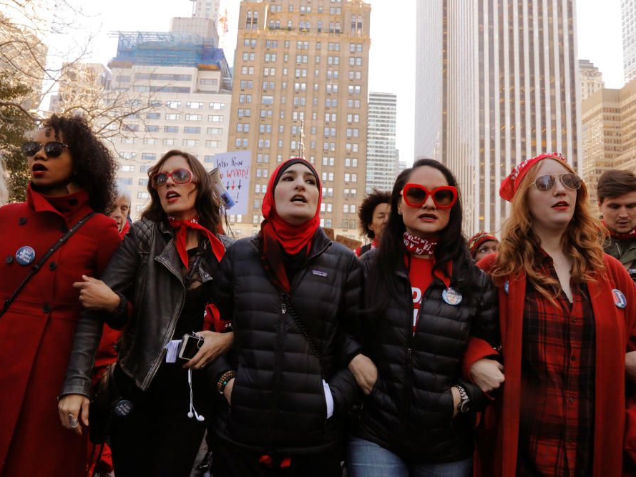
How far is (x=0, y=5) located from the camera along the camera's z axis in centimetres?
829

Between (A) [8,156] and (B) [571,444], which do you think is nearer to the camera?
(B) [571,444]

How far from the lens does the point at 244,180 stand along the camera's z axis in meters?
7.91

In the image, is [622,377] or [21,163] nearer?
[622,377]

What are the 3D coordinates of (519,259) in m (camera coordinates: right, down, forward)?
(1.22, 0.13, 2.46)

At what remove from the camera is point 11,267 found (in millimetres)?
2395

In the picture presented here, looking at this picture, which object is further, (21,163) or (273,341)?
(21,163)

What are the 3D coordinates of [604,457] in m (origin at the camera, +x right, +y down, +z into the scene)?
(1.50, 1.14, 2.12)

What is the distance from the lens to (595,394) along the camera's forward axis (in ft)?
7.10

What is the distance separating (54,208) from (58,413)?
120cm

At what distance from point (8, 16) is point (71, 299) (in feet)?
29.5

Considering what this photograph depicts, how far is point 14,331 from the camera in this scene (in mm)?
2297

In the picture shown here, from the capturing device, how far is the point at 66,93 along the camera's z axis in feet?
30.9

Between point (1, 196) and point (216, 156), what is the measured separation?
17.7 ft

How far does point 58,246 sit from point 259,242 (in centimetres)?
121

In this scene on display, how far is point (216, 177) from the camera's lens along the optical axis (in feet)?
14.9

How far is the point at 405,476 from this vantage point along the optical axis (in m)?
2.20

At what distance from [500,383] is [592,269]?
0.88m

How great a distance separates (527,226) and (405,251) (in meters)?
0.79

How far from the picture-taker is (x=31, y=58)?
843 centimetres

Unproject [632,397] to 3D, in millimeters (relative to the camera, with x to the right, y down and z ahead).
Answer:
(1780, 898, 2295)
